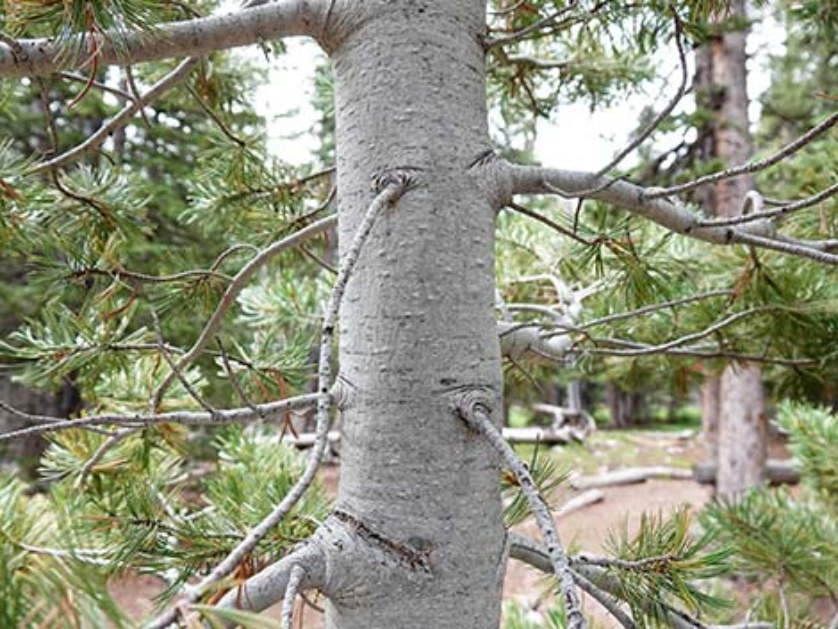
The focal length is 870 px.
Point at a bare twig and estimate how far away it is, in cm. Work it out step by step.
Pixel: (698, 334)
Opposite edges: (616, 355), (790, 309)
Size in pixels = sqrt((790 - 616)**2 + (355 - 309)**2) = 180 px
Real size ~ 25.2 cm
Distance = focal length * real size / size in pixels = 870 * 25.2 / 180 = 121.8 cm
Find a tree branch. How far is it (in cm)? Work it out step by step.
Pixel: (234, 294)
Opposite edges: (152, 405), (332, 214)
Size in pixels = sqrt((332 - 152)**2 + (405 - 214)**2) = 262 px
Real size ~ 34.7 cm
Distance = focal length * real size / size in pixels = 870 * 34.7 / 262 = 115.2 cm
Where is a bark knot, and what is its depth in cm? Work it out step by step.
Pixel: (389, 546)
Opposite edges: (332, 514), (430, 565)
Size in pixels = sqrt((430 - 332)**2 + (565 - 514)**2) = 110 px
Real size ~ 12.7 cm
Distance = focal length * real size / size in pixels = 870 * 12.7 / 110 = 100.4 cm
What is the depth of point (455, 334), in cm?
102.3
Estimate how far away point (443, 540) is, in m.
1.007
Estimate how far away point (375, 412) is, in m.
1.020
